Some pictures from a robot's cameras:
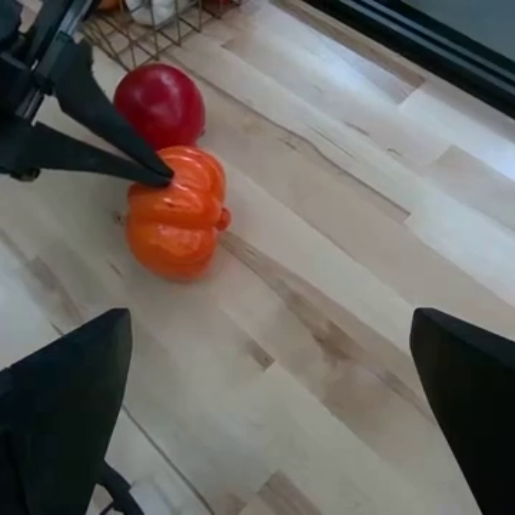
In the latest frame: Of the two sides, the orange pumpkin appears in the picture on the left.
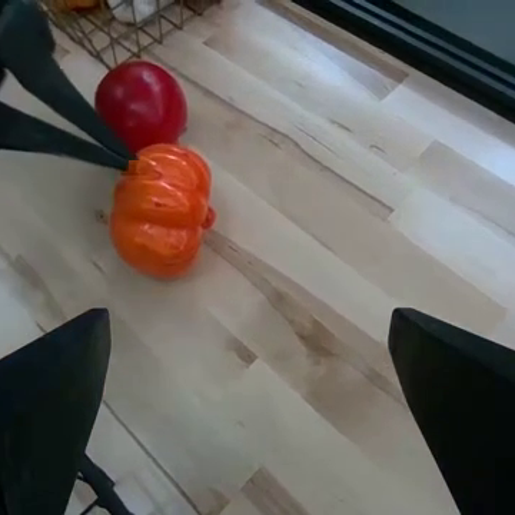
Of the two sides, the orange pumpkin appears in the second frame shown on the left.
